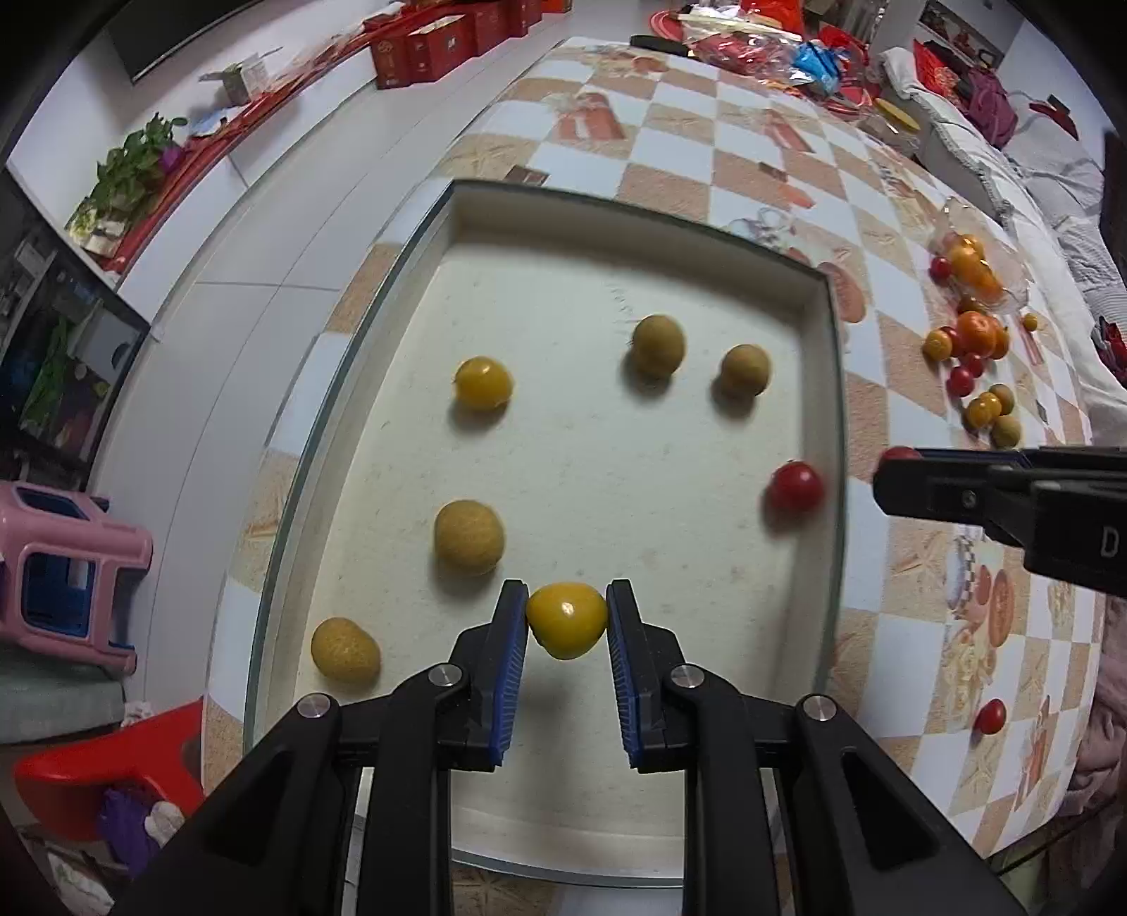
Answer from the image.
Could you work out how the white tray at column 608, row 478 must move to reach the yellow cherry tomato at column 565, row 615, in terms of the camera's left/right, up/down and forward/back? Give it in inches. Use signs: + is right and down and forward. -0.7, 1.4, -2.7
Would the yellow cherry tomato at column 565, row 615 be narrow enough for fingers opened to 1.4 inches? yes
